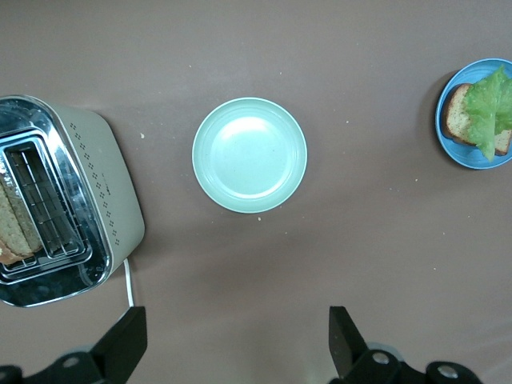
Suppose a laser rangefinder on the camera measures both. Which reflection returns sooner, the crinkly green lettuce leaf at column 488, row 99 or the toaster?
The toaster
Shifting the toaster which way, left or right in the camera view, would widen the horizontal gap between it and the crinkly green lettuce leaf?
Left
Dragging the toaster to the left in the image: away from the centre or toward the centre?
Away from the centre
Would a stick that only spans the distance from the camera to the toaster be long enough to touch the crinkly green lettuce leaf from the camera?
No
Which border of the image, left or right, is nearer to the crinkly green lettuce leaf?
Right
